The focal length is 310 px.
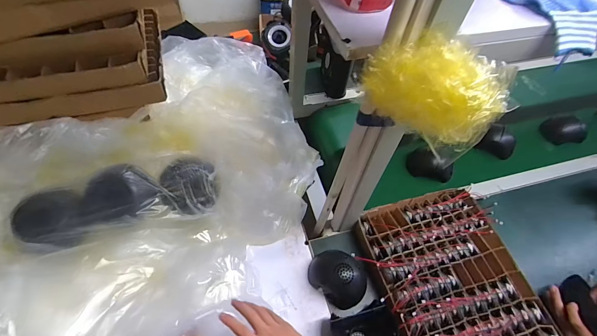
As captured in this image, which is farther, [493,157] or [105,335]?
[493,157]

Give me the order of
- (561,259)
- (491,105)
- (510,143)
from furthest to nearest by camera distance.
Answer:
(510,143), (561,259), (491,105)

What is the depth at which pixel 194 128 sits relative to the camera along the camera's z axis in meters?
0.746

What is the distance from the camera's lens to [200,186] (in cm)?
65.9

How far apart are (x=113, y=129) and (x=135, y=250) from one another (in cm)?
23.8

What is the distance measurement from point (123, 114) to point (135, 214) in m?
0.210

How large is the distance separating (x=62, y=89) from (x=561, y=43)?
2.669 feet

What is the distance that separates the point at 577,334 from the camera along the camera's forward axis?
0.616 meters

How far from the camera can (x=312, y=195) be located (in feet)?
2.946

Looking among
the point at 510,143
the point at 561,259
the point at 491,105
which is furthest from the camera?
the point at 510,143

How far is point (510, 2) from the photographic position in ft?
1.477

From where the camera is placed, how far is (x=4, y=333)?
1.570ft

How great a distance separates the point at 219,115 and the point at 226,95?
11.7 cm

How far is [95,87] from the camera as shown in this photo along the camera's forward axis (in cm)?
59.1

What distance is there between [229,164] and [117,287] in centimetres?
32.6

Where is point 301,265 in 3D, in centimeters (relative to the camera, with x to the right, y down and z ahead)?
(0.7, 22.6, 70.9)

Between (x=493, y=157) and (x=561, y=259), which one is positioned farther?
(x=493, y=157)

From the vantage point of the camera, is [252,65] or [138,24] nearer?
[138,24]

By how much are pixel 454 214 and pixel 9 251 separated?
95.8 cm

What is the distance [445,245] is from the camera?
72.2 cm

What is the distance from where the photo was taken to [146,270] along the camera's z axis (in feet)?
1.873

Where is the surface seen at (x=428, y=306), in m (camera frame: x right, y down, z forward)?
(0.274, 0.291, 0.644)

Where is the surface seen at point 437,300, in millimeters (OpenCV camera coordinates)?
(296, 282, 653)
